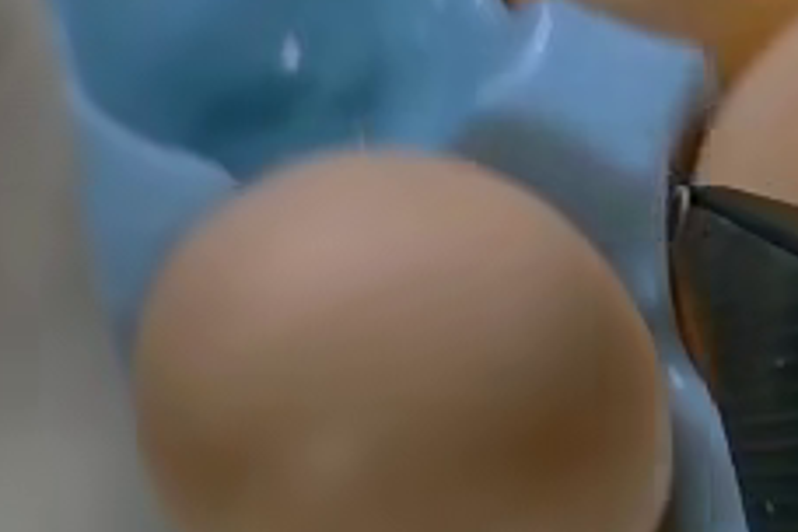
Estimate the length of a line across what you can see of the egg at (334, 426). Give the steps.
Physical size ~ 3.7 cm
Edges: (146, 453), (659, 380)
Size in the image = sqrt((659 - 146)**2 + (453 - 380)**2) = 518 px
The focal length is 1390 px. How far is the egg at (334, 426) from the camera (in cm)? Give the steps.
Depth = focal length * physical size / size in the image = 1390 * 3.7 / 518 = 9.9 cm
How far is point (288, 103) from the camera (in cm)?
15.3
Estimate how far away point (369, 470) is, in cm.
9.0
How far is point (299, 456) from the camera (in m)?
0.09
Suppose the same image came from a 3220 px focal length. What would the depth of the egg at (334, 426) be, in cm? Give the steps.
Depth = focal length * physical size / size in the image = 3220 * 3.7 / 518 = 23.0 cm
